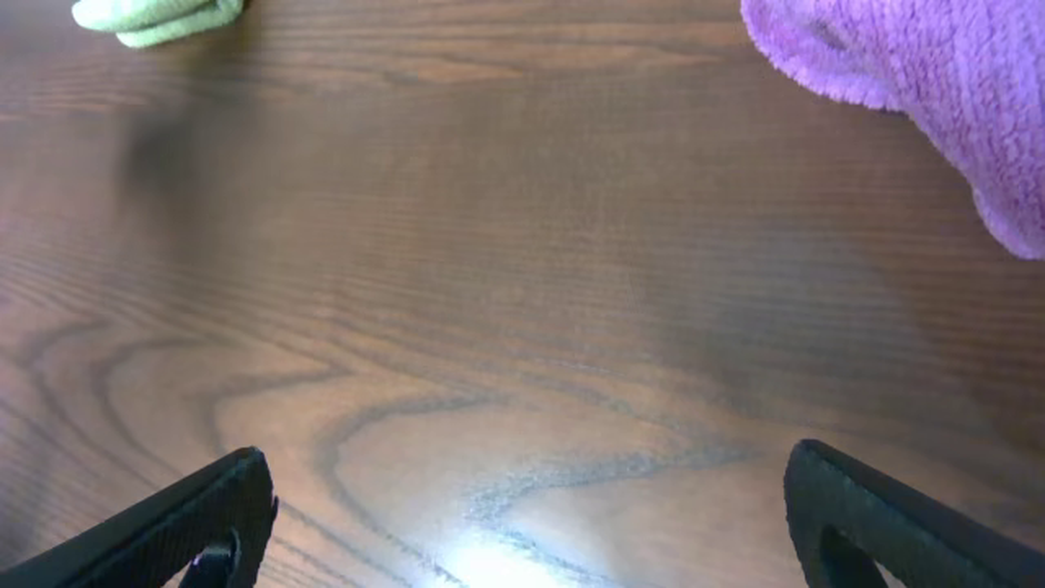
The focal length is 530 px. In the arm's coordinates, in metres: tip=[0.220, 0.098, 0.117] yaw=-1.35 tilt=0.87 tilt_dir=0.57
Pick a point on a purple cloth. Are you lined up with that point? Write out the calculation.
Purple cloth: at (938, 59)
Going straight down, the gripper lands at: (641, 492)
Offset right in the picture ≈ 0.106 m
Offset up in the picture ≈ 0.118 m
Picture right, in the arm's axes = (cos(yaw), sin(yaw)) = (cos(-1.35), sin(-1.35)) = (0.219, -0.976)
Picture up, in the arm's axes = (-sin(yaw), cos(yaw)) = (0.976, 0.219)
Move = offset right × picture right + offset up × picture up = 0.106 × (0.219, -0.976) + 0.118 × (0.976, 0.219) = (0.138, -0.078) m
Target = tip + move = (0.220, 0.098) + (0.138, -0.078) = (0.358, 0.020) m
Length of the move = √(0.138² + (-0.078)²) = 0.159 m
Lined up (within 0.02 m)? 0.159 ≥ 0.02, so no
